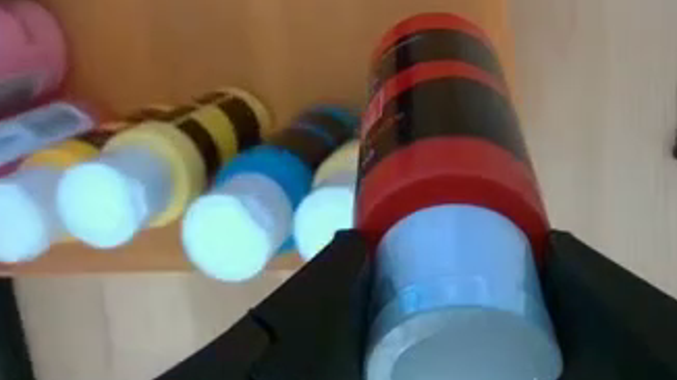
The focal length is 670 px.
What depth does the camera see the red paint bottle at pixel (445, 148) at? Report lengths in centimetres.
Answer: 10.4 centimetres
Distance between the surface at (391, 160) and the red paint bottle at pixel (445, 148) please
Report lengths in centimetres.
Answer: 0.9 centimetres
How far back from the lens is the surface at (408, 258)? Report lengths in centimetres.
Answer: 9.1 centimetres
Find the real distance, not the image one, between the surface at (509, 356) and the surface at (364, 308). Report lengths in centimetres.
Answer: 2.0 centimetres
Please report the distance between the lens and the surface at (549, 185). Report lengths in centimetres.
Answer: 26.5 centimetres
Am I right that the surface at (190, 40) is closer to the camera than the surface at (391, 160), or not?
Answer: nope
